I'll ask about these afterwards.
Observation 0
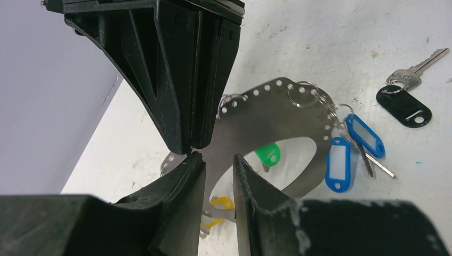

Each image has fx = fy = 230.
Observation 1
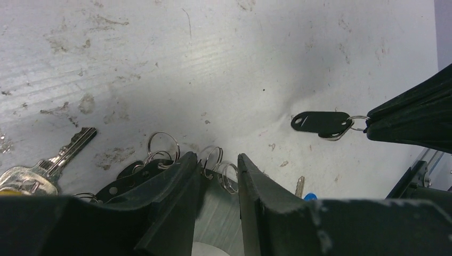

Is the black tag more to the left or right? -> right
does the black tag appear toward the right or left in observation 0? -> right
